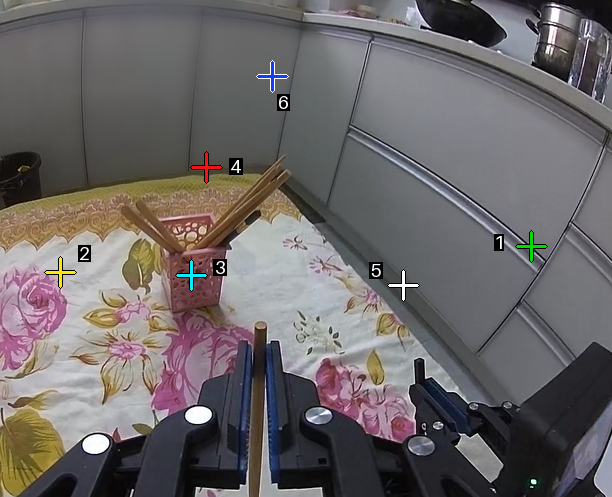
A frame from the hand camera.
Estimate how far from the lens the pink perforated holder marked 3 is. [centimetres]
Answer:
37cm
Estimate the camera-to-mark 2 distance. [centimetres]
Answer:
38cm
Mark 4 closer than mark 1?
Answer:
No
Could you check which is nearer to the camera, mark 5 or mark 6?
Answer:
Mark 5
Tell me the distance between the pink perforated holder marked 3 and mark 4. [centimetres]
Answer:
101cm
